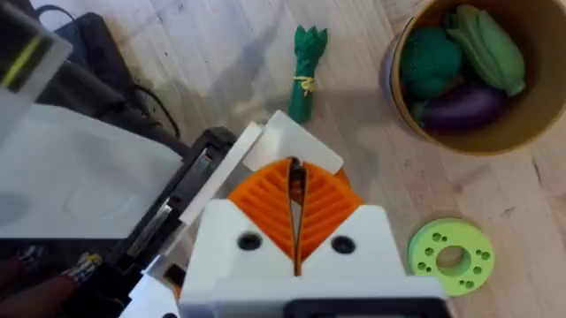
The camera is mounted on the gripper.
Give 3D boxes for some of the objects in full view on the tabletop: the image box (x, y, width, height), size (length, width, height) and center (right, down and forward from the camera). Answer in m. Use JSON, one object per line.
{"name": "lime green plastic ring", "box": [409, 218, 85, 78], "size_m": [0.092, 0.079, 0.021], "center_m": [0.189, 0.106, 0.367]}

